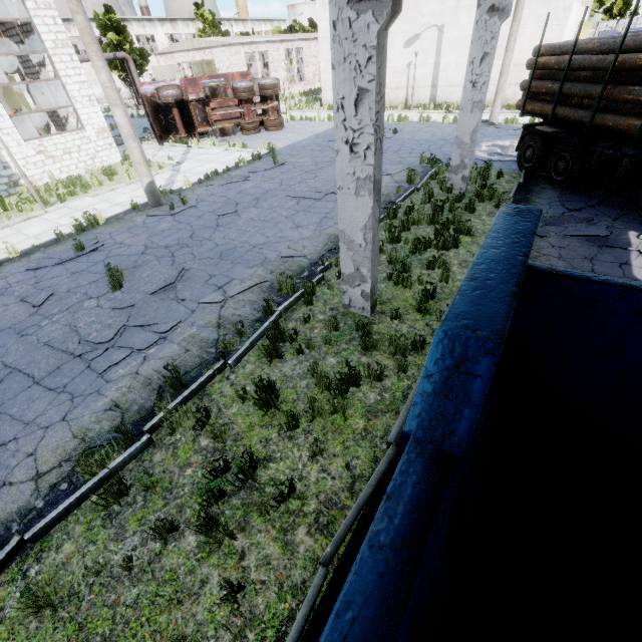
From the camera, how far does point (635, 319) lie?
5.19 ft

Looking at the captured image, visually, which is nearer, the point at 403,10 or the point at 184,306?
the point at 184,306

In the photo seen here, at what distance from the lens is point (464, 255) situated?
757 centimetres

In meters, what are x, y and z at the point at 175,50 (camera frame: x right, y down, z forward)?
(-15.19, -28.13, 33.41)

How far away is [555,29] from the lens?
18.2m

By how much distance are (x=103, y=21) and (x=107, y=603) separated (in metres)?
50.9

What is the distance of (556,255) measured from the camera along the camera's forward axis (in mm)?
7258

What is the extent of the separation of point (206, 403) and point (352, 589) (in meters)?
4.54

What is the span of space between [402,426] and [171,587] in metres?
3.06

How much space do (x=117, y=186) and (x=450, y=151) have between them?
14.8m

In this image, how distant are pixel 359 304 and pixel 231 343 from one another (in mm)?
2457

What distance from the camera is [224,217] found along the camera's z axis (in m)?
10.6

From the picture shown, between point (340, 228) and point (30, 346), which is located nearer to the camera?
point (340, 228)

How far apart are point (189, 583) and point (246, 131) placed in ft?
77.9

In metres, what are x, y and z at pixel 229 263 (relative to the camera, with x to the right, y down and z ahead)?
(-2.34, -1.47, 8.17)

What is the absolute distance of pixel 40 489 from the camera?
4074 millimetres

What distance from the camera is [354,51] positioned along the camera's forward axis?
12.3 feet

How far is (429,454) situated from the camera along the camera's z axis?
1.01 m

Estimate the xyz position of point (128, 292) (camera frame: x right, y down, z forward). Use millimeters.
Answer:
(-4456, -663, 7445)

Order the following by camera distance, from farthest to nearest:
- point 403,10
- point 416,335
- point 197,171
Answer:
point 403,10
point 197,171
point 416,335

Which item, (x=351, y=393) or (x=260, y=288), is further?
(x=260, y=288)

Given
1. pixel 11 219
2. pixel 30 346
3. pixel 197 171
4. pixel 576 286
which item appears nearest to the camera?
pixel 576 286

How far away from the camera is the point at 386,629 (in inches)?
28.2
